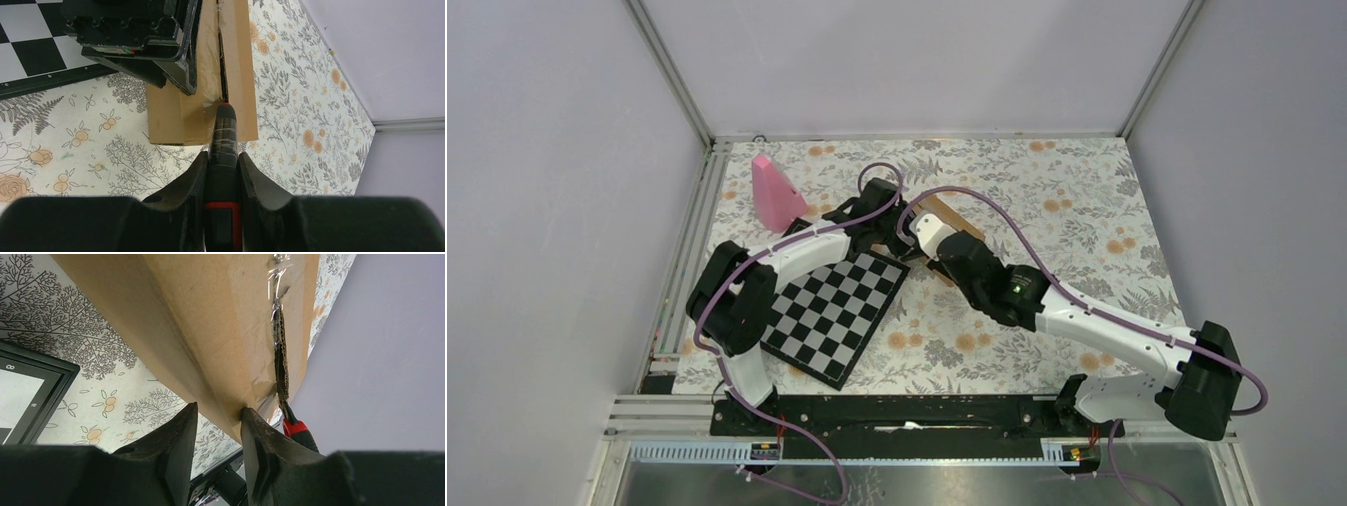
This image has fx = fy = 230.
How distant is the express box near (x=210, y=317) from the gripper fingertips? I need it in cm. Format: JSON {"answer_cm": 7.9}
